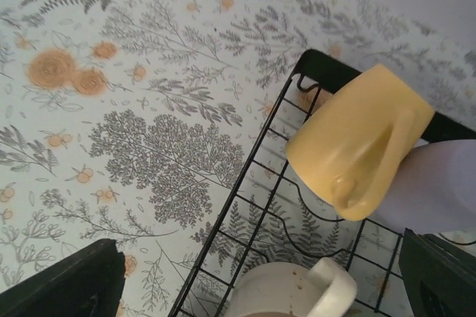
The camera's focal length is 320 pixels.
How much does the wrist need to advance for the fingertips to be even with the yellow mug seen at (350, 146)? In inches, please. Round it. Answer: 6 in
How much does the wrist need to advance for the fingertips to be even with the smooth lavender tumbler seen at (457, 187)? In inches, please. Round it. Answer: 4 in
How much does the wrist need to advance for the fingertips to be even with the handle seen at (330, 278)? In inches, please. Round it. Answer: 4 in
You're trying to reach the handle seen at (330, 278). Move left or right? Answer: right
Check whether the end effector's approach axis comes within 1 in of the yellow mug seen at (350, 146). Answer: nope
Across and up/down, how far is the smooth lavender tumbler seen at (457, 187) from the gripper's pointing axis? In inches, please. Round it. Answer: 5 in right, 2 in down
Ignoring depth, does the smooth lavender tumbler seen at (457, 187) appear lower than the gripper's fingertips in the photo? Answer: nope
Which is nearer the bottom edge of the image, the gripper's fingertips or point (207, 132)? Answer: the gripper's fingertips
